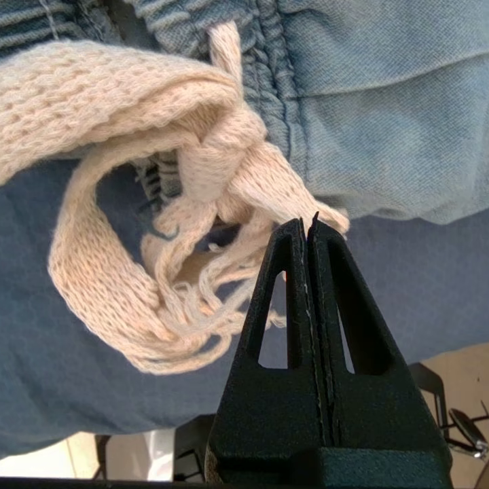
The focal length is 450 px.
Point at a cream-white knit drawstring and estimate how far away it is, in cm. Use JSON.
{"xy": [77, 94], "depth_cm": 9.6}
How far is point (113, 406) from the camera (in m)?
0.21
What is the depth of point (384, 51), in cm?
14.9
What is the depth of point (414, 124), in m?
0.16
